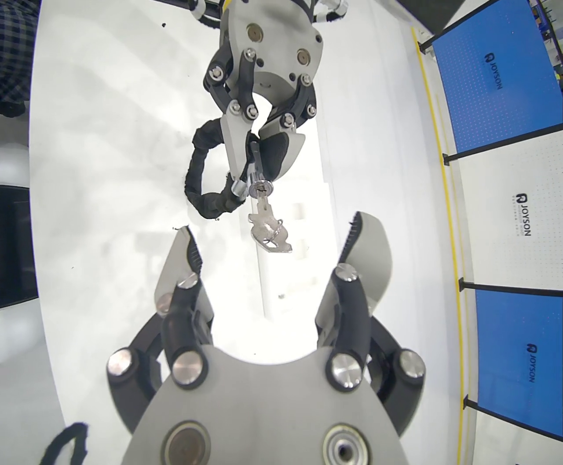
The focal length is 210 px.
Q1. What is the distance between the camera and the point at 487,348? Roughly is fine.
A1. The depth is 2.1 m.

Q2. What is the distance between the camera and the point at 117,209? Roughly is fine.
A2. The depth is 0.4 m.

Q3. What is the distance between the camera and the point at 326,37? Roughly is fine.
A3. The depth is 1.5 m.

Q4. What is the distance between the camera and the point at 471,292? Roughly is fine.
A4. The depth is 2.3 m.

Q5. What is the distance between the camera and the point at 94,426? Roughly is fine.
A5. The depth is 0.3 m.

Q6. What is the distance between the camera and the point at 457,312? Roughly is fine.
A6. The depth is 2.3 m.

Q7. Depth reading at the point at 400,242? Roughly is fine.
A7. 1.8 m from the camera.

